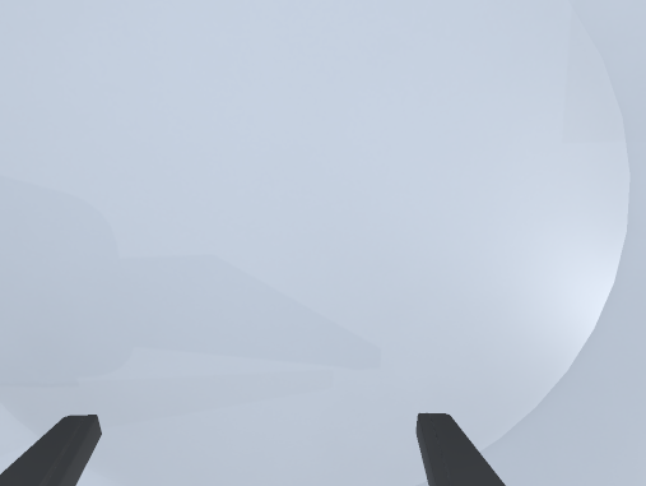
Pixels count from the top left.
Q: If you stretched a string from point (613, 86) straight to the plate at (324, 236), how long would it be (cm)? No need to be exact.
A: 5 centimeters
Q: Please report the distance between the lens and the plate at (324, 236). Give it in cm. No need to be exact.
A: 9 centimeters
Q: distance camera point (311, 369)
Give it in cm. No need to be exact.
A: 10 centimeters
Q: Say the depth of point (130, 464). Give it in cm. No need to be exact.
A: 11 centimeters
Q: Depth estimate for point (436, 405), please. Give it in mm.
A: 106 millimeters
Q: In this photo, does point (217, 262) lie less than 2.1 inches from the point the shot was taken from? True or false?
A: false
